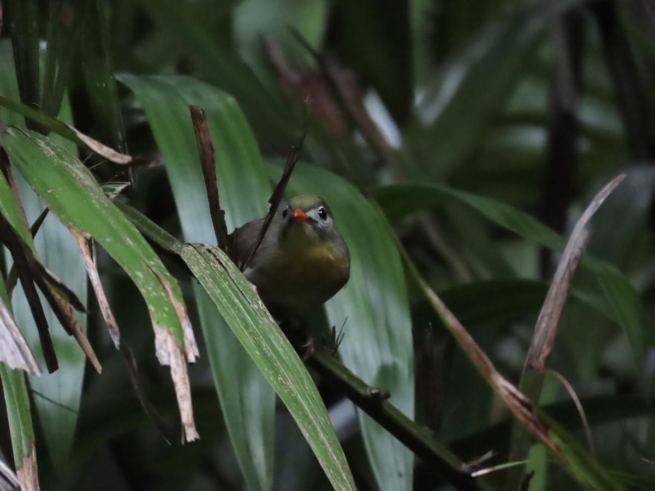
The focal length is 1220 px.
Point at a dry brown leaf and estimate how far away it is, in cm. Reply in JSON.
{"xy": [563, 284], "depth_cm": 62.6}
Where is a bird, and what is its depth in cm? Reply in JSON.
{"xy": [295, 257], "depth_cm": 79.0}
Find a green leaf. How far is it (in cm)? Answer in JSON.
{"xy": [531, 232], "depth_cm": 75.0}
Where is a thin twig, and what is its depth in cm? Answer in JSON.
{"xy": [278, 189], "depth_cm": 56.4}
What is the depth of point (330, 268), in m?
0.778
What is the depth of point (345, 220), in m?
0.739
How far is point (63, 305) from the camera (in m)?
0.537
